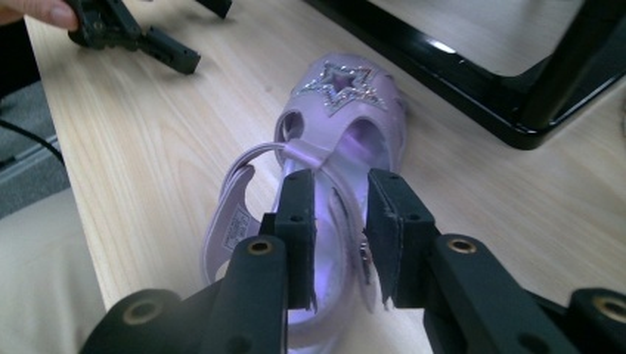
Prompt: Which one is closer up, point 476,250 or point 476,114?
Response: Point 476,250

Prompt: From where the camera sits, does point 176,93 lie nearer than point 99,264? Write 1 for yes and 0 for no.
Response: 0

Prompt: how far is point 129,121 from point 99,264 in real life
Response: About 0.11 metres

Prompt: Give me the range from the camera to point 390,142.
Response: About 0.16 metres

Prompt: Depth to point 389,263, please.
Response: About 0.08 metres

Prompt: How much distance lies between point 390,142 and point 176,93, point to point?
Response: About 0.18 metres

